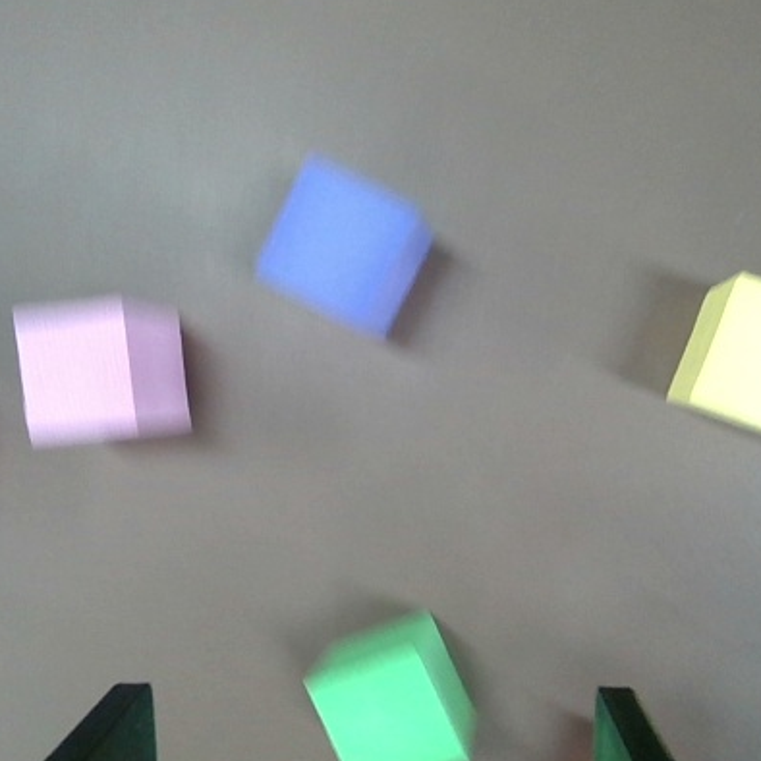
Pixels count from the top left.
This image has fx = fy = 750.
To get to the light blue block at [348, 244], must the pink block at [103, 379] move right or left in the picture?
A: left B: right
B

Relative to where the light blue block at [348, 244] is in the frame, is the pink block at [103, 379] up or down?
A: up B: down
B

